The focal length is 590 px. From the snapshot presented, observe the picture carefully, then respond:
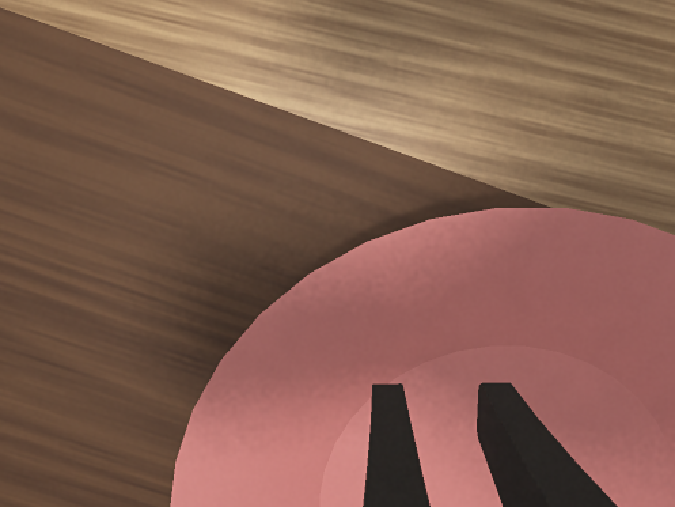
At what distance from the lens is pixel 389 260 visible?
0.446 feet

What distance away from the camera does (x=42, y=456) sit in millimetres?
168

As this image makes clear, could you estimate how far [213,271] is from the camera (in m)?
0.15

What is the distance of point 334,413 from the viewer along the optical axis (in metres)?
0.15

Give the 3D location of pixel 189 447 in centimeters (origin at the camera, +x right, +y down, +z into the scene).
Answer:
(-3.7, 4.9, 14.8)

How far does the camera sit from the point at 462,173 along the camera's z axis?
146 mm

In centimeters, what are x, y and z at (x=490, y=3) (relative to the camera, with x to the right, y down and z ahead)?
(3.6, -5.8, 13.7)

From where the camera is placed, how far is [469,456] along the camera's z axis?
159 millimetres

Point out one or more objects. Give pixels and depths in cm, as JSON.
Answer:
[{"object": "plate", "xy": [452, 318], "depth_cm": 14.5}]

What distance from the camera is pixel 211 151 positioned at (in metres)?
0.15

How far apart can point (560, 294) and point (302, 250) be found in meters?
0.07

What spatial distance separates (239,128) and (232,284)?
0.132 feet

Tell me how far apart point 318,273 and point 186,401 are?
5.8 cm

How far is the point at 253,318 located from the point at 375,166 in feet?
0.17

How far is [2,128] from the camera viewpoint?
0.484 feet
